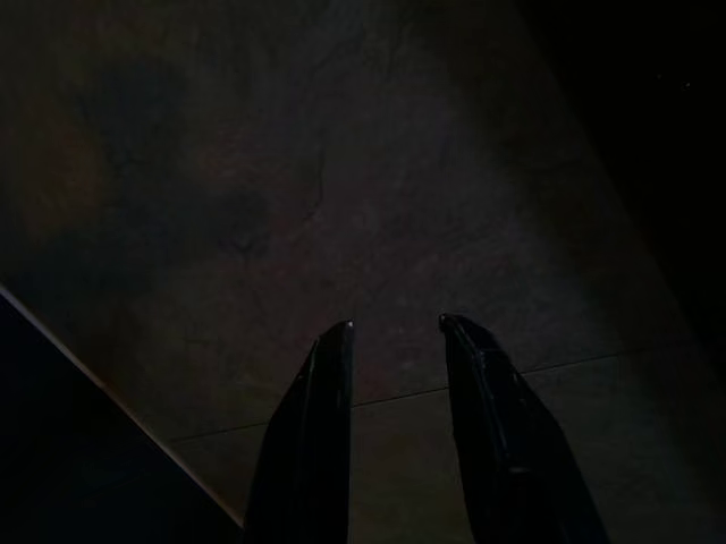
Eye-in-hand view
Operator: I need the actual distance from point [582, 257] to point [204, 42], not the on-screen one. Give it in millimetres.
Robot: Just about 249 millimetres.
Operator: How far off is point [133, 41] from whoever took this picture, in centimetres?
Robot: Approximately 29.7 centimetres.
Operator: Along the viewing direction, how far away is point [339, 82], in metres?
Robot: About 0.251 metres from the camera.
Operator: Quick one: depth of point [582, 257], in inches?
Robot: Around 9.1 inches.
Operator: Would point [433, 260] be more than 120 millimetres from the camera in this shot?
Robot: yes
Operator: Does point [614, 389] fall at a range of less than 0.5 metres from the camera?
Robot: yes
